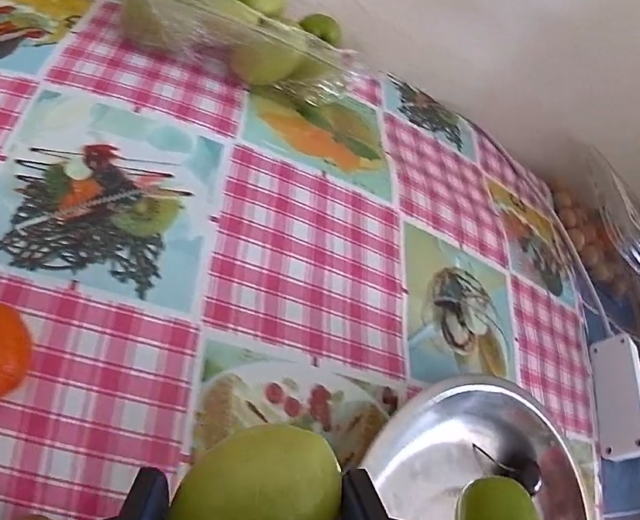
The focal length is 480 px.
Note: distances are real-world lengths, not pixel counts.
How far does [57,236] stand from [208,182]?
91 mm

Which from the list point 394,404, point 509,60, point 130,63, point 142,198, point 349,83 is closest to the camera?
point 142,198

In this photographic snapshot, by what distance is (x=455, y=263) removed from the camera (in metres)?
0.347

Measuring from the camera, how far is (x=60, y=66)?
246 mm

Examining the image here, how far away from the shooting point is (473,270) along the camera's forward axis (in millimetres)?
356

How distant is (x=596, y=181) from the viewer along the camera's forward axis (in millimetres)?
470

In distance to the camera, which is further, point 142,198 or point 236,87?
point 236,87

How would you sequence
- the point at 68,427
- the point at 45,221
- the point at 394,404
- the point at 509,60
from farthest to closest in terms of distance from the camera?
the point at 509,60
the point at 394,404
the point at 45,221
the point at 68,427

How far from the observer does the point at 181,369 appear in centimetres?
19.9

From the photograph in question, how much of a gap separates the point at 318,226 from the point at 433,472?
0.521 ft

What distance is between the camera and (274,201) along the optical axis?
0.915ft

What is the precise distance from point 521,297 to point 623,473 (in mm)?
226

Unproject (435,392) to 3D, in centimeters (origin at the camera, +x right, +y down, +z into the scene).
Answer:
(5.9, 6.4, 22.9)

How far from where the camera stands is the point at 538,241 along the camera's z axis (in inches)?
17.89

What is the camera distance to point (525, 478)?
0.868 feet

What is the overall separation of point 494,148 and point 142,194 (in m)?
0.399

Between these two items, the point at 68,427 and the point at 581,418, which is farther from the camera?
the point at 581,418

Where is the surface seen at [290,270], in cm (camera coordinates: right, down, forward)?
(-1.6, 0.6, 26.1)

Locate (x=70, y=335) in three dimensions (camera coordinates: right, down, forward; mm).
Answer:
(-105, 29, 180)

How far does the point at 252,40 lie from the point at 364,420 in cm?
23.5

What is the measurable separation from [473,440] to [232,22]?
0.296m

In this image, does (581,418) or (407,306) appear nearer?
(407,306)

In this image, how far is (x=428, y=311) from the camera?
307mm
